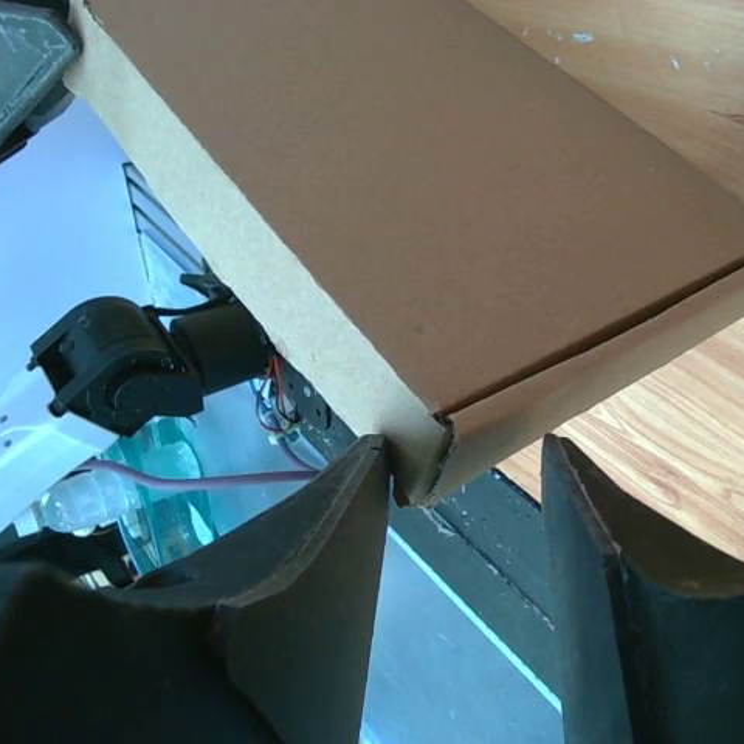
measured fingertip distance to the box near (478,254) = 1.9 inches
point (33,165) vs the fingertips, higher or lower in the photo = higher
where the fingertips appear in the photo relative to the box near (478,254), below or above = below
